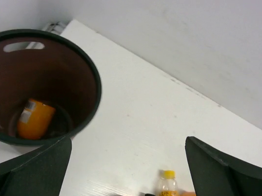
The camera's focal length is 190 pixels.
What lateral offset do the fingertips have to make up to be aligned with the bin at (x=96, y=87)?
6.0 centimetres to the left, more or less.

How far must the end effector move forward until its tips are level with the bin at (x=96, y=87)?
16.3 centimetres in the pointing direction.

